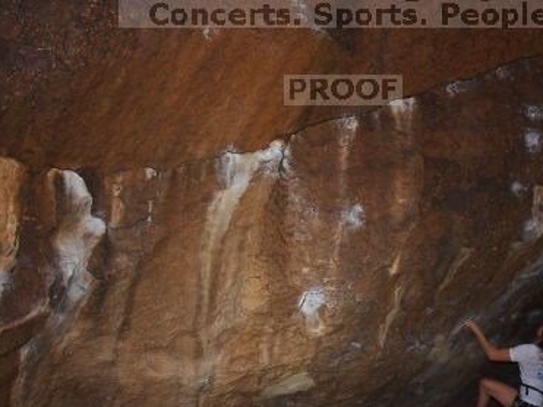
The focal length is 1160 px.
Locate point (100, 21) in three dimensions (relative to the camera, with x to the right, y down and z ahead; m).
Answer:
(-0.61, -0.65, 4.25)

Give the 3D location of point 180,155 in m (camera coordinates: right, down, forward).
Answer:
(-0.35, -0.18, 4.49)

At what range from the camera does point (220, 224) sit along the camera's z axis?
455cm

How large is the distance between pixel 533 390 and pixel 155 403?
5.97 ft

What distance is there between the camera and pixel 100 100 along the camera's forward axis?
433 cm

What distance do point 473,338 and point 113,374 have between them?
1713 millimetres

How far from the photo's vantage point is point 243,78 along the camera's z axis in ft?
14.6

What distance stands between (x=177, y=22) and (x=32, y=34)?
518 mm

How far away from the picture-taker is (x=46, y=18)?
13.9ft

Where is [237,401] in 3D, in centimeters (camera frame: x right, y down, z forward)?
(-14, 84, 492)

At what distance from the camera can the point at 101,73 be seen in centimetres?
428

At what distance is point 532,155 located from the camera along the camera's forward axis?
191 inches

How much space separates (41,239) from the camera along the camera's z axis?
4.38m

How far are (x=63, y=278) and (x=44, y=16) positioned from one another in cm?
97

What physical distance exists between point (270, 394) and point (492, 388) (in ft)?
4.20

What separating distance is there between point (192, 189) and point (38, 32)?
0.82 meters

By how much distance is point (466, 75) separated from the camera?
188 inches

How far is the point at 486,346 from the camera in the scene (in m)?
5.19
